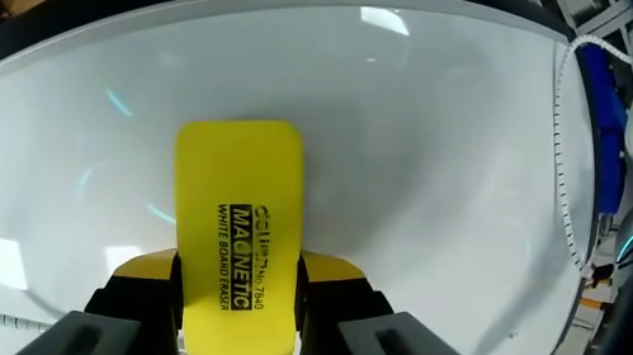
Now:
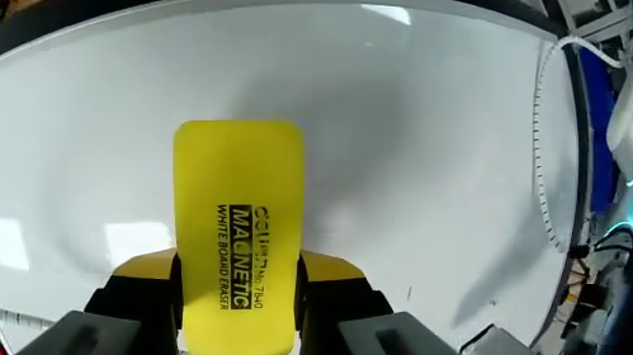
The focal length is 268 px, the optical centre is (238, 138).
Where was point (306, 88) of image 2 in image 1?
[298, 107]
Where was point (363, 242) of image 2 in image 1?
hidden
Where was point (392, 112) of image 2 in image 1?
[403, 132]
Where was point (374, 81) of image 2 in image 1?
[381, 96]
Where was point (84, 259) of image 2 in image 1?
[55, 297]
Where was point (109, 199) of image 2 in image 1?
[75, 237]
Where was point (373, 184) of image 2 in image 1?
[382, 220]
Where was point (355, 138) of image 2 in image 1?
[360, 166]
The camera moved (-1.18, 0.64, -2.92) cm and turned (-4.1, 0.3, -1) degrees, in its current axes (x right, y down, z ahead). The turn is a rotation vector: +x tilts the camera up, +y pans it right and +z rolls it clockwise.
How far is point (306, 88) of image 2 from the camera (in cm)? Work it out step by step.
Match in image 1: (298, 107)
Lens distortion: small
Without the rotation = (298, 107) rotated by (4.1, -0.3, 1) degrees = (298, 88)
Parallax in x = 298 - 306 = -8 px, too small to triangulate
Depth ≈ 16.3 cm
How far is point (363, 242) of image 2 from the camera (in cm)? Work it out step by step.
Match in image 1: hidden, so can't triangulate
Depth ≈ 15.7 cm
